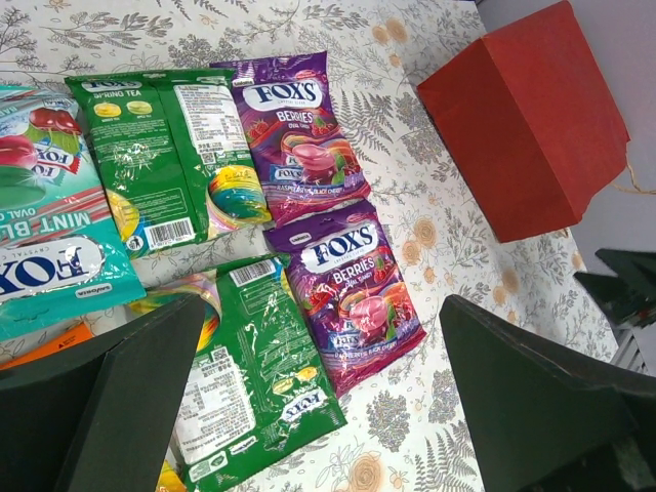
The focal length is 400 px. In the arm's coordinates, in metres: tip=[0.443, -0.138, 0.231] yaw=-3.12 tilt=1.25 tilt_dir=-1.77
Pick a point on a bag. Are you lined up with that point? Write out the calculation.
Bag: at (65, 263)
Going straight down, the gripper lands at: (177, 342)
Offset right in the picture ~ -0.087 m
Offset up in the picture ~ 0.047 m
Picture right, in the arm's axes = (cos(yaw), sin(yaw)) = (cos(-3.12), sin(-3.12)) = (-1.000, -0.022)
Picture up, in the arm's axes = (-sin(yaw), cos(yaw)) = (0.022, -1.000)
Move = offset right * picture right + offset up * picture up = -0.087 * (-1.000, -0.022) + 0.047 * (0.022, -1.000) = (0.088, -0.045) m
New position = tip + move = (0.443, -0.138) + (0.088, -0.045) = (0.531, -0.183) m
Distance to move = sqrt(0.088**2 + (-0.045)**2) = 0.099 m
Lined up (within 0.02 m)? 0.099 >= 0.02, so no
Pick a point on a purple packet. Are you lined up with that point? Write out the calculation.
Purple packet: at (346, 282)
Going straight down, the gripper lands at: (177, 342)
Offset right in the picture ~ 0.150 m
Offset up in the picture ~ 0.065 m
Picture right, in the arm's axes = (cos(yaw), sin(yaw)) = (cos(-3.12), sin(-3.12)) = (-1.000, -0.022)
Picture up, in the arm's axes = (-sin(yaw), cos(yaw)) = (0.022, -1.000)
Move = offset right * picture right + offset up * picture up = 0.150 * (-1.000, -0.022) + 0.065 * (0.022, -1.000) = (-0.149, -0.068) m
New position = tip + move = (0.443, -0.138) + (-0.149, -0.068) = (0.294, -0.206) m
Distance to move = sqrt((-0.149)**2 + (-0.068)**2) = 0.164 m
Lined up (within 0.02 m)? 0.164 >= 0.02, so no
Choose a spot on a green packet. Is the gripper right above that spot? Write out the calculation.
Green packet: at (178, 176)
Going straight down, the gripper lands at: (177, 342)
Offset right in the picture ~ -0.021 m
Offset up in the picture ~ 0.130 m
Picture right, in the arm's axes = (cos(yaw), sin(yaw)) = (cos(-3.12), sin(-3.12)) = (-1.000, -0.022)
Picture up, in the arm's axes = (-sin(yaw), cos(yaw)) = (0.022, -1.000)
Move = offset right * picture right + offset up * picture up = -0.021 * (-1.000, -0.022) + 0.130 * (0.022, -1.000) = (0.024, -0.130) m
New position = tip + move = (0.443, -0.138) + (0.024, -0.130) = (0.467, -0.268) m
Distance to move = sqrt(0.024**2 + (-0.130)**2) = 0.132 m
Lined up (within 0.02 m)? 0.132 >= 0.02, so no
